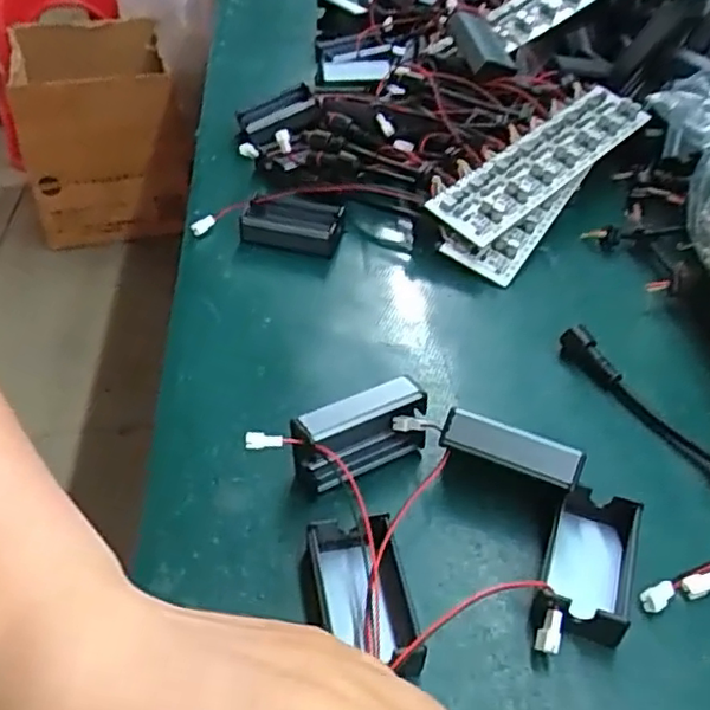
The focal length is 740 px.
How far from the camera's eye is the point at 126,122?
1.358 metres

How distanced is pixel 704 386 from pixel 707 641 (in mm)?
135

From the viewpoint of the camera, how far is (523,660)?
9.59 inches

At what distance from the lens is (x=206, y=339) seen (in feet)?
1.135

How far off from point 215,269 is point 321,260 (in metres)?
0.056

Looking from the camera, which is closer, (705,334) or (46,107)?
(705,334)

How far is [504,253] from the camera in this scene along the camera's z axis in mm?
400

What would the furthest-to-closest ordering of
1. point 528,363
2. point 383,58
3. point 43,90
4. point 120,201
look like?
1. point 120,201
2. point 43,90
3. point 383,58
4. point 528,363

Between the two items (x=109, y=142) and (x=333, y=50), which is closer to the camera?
(x=333, y=50)

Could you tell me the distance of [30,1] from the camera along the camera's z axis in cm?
162.6

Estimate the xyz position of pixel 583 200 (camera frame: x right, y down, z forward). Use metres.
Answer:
(0.139, -0.094, 0.451)

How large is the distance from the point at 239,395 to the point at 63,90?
3.769 feet

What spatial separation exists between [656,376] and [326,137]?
9.19 inches

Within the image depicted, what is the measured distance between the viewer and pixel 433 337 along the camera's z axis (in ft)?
1.188

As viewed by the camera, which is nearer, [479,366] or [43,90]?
[479,366]

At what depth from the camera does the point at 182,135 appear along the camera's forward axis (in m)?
1.488

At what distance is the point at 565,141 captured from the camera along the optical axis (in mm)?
441

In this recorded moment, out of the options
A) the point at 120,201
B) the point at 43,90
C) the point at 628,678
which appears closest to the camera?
the point at 628,678

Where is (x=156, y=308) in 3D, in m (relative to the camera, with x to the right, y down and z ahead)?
(-0.409, -0.096, 1.531)

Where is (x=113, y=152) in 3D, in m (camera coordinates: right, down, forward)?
(-0.448, -0.375, 1.372)

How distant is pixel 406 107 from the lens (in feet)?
1.520

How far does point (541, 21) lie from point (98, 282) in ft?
4.101

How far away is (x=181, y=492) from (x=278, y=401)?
0.061 meters
